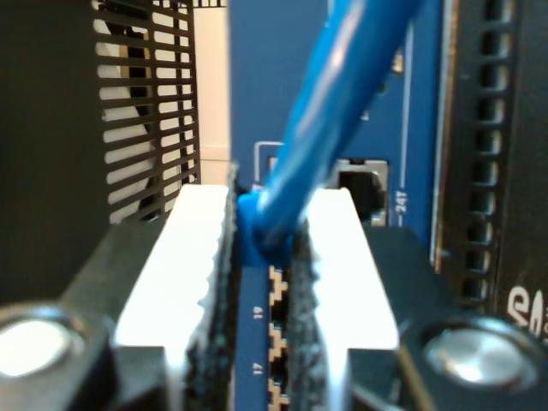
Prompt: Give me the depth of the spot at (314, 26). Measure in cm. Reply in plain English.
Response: The camera sees the spot at (314, 26) at a depth of 10.6 centimetres.

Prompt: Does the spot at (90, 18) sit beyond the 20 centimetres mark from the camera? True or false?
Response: true

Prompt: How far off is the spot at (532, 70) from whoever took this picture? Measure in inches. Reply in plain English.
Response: From the lens, the spot at (532, 70) is about 3.7 inches away.

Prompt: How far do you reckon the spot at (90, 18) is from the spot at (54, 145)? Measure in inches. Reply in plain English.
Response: The straight-line distance between the spot at (90, 18) and the spot at (54, 145) is 3.4 inches.

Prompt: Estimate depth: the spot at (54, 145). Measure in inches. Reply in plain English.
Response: Looking through the camera, the spot at (54, 145) is about 11.6 inches away.

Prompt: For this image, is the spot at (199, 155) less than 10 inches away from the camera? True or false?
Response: false

